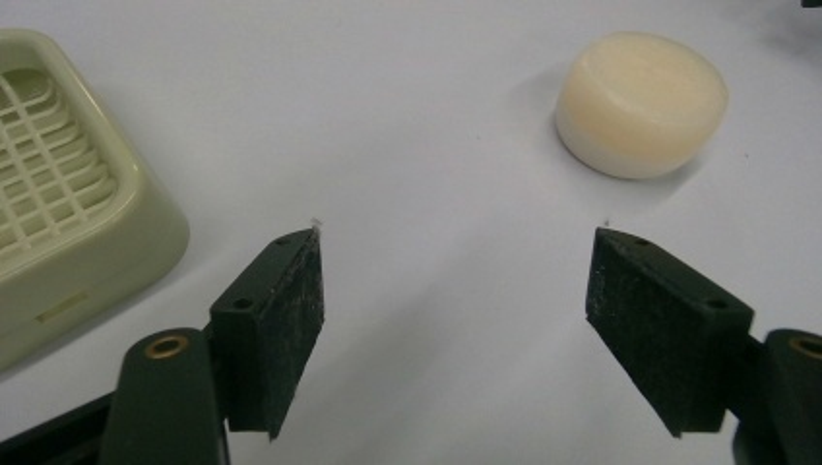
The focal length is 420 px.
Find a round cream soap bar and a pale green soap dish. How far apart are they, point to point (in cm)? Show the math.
Round cream soap bar: pixel (642, 101), depth ≈ 16.6 cm
Pale green soap dish: pixel (61, 216), depth ≈ 14.4 cm
Difference in the image plane ≈ 21.8 cm
Depth difference = 16.6 - 14.4 = 2.2 cm
Distance = √(difference in the image plane² + depth difference²) = √(21.8² + 2.2²) = 21.9 cm
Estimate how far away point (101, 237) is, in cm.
12.5
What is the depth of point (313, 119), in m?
0.20
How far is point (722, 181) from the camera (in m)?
0.19
